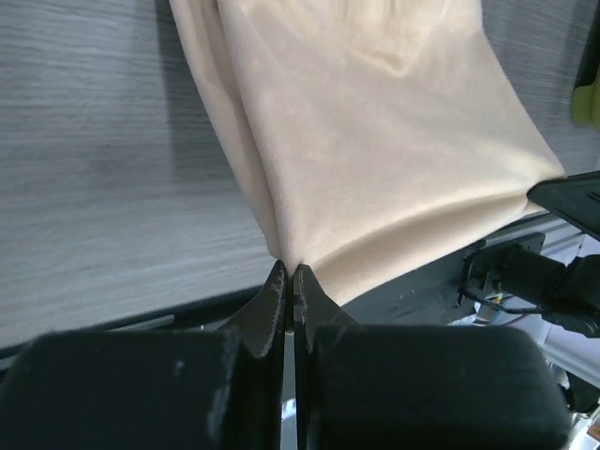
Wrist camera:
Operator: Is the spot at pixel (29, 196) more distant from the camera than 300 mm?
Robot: nope
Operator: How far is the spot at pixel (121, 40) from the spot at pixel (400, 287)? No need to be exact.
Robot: 313 mm
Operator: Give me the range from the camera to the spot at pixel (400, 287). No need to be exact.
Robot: 374 mm
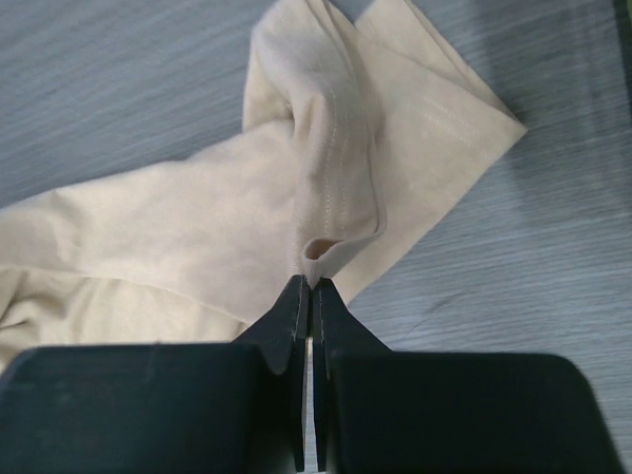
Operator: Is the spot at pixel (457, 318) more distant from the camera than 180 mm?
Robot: yep
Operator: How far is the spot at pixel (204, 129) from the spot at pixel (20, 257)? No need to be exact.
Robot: 161 mm
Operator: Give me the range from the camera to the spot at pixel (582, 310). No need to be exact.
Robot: 215 mm
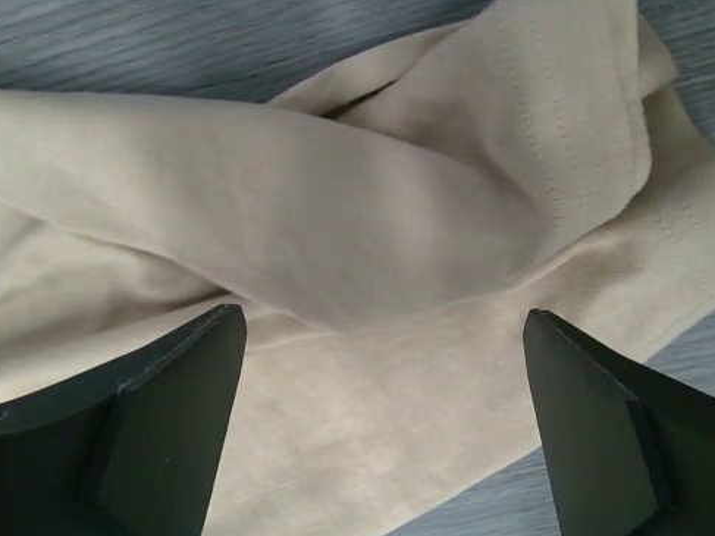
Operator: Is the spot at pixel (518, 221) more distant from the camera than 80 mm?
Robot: yep
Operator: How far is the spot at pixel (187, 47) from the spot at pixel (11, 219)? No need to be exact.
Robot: 80 mm
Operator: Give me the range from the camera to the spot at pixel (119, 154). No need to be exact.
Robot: 160 mm
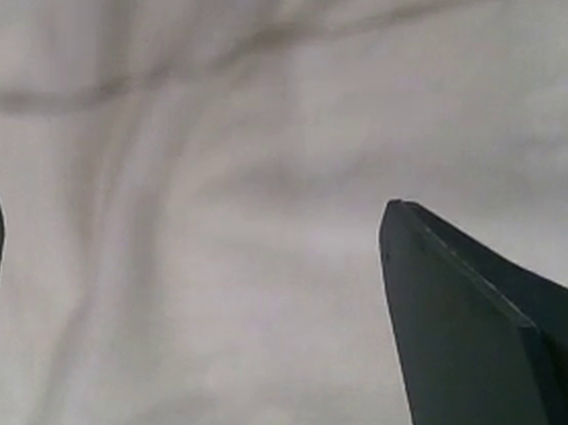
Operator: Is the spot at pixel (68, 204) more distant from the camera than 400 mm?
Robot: nope
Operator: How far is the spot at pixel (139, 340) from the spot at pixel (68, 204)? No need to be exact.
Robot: 53 mm
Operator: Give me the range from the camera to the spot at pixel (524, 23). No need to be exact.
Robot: 233 mm
